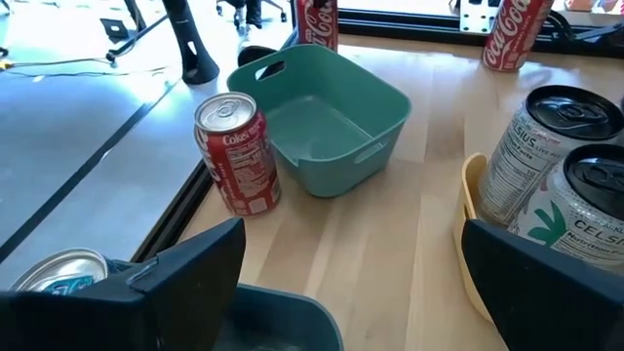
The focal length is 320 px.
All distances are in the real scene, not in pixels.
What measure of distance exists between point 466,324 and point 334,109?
310mm

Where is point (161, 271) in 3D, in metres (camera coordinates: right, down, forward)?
(-0.033, 0.020, 0.067)

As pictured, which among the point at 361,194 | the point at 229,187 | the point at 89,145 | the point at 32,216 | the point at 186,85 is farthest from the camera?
the point at 186,85

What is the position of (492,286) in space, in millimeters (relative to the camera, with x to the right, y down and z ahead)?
(50, 30, 87)

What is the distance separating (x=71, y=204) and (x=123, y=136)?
0.457 m

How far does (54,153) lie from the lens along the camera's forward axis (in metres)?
1.666

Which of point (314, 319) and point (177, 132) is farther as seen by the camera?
point (177, 132)

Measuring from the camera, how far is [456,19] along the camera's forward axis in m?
0.592

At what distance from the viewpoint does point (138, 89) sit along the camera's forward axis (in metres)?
2.021

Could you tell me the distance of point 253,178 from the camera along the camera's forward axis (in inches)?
11.96

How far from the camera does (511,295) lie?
8.0 cm

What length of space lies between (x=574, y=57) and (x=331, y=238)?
1.757 ft

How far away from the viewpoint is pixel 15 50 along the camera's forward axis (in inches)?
95.72

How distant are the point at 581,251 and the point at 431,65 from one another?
1.407 ft

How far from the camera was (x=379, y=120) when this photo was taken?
394 mm

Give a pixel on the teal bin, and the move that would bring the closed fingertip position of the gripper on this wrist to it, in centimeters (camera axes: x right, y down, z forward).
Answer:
(331, 116), offset (1.4, -10.8, 34.0)

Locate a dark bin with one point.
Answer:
[283, 312]

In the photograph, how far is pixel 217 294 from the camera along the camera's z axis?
0.284 ft

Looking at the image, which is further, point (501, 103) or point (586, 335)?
point (501, 103)
